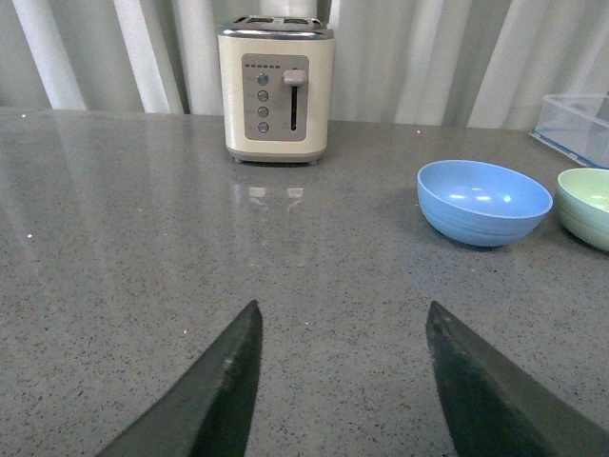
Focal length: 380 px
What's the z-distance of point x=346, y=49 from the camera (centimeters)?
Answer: Approx. 72.3 centimeters.
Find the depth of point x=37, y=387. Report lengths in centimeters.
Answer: Approx. 25.5 centimeters.
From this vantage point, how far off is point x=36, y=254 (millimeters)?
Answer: Approx. 377 millimeters.
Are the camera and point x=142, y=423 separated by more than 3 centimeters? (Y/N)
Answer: Y.
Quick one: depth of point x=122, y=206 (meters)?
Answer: Approx. 0.466 meters.
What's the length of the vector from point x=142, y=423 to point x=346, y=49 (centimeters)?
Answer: Approx. 77.3 centimeters.
